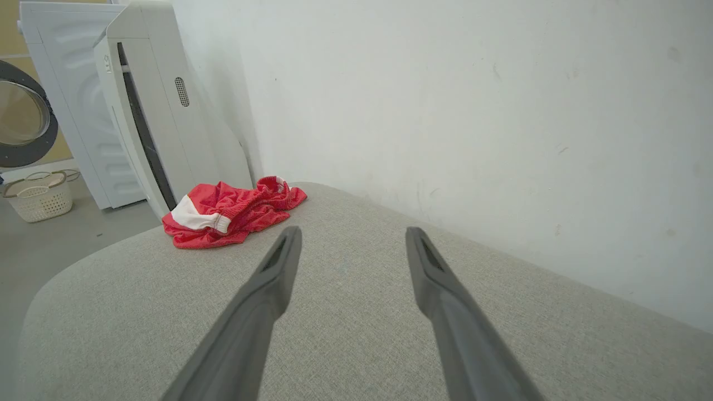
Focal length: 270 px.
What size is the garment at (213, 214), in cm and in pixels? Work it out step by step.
Real size ≈ 21.7 cm
Edge pixels: (162, 220), (296, 205)
Size in the image = √((296 − 162)² + (220 − 205)²) = 135 px
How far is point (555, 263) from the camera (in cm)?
45.5
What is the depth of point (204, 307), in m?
0.284
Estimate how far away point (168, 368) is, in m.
0.227
